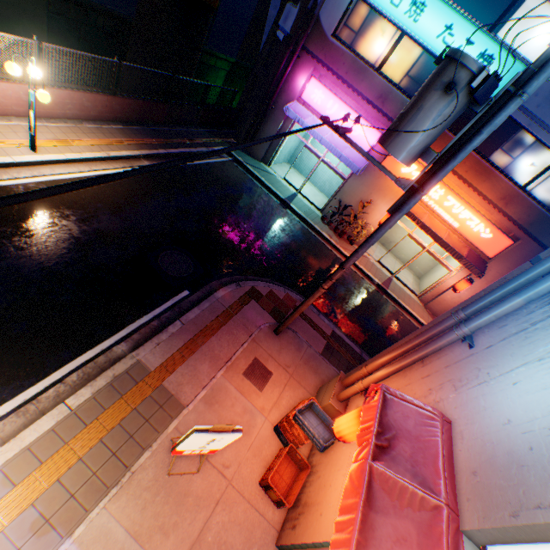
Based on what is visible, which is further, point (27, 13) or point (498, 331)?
point (27, 13)

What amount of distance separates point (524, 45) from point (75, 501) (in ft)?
61.4

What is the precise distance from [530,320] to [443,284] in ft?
39.8

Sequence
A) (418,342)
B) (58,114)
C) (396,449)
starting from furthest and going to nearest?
(58,114), (418,342), (396,449)

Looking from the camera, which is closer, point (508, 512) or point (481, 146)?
point (508, 512)

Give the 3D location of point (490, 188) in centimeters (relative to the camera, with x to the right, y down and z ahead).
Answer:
(961, -385, 1227)

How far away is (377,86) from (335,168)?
4.05 m

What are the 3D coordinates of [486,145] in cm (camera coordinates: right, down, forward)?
(943, -576, 1224)

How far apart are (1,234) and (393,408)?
28.8 feet

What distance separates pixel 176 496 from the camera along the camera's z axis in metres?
4.81

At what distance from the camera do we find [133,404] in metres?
5.34

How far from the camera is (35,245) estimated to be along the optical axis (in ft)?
21.4

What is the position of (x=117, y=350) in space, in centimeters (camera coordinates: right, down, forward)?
(-344, 164, 599)

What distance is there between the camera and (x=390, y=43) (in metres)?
12.3

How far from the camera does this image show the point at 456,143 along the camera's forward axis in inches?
191

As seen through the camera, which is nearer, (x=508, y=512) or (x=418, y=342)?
(x=508, y=512)

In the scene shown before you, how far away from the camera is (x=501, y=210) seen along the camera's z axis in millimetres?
12414

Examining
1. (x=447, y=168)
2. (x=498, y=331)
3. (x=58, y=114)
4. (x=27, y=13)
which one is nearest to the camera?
(x=498, y=331)

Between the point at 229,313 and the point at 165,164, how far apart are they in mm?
6624

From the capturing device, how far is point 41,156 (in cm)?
806

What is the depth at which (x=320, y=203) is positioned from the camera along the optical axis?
17625 millimetres

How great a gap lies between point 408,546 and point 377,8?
654 inches

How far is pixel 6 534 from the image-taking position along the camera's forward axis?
366 centimetres
